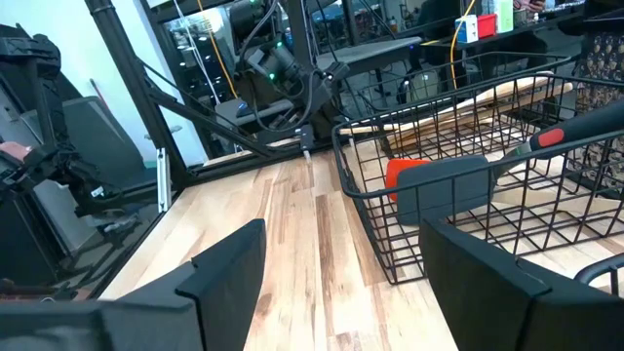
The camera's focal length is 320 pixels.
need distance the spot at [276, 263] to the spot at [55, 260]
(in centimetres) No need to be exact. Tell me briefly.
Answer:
I'd say 292 centimetres.
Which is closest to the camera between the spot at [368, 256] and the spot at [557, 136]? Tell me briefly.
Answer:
The spot at [557, 136], by the look of it.
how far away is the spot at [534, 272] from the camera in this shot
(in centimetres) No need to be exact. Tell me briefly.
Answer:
The depth is 7 centimetres.
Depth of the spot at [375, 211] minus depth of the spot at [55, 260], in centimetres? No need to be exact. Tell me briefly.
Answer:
I'd say -199 centimetres.
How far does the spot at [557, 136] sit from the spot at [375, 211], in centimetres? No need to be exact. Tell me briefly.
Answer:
approx 24 centimetres
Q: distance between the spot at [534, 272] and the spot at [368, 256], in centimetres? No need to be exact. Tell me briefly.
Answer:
Estimated: 31 centimetres.
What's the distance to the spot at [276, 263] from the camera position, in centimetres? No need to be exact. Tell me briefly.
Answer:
Approximately 40 centimetres.
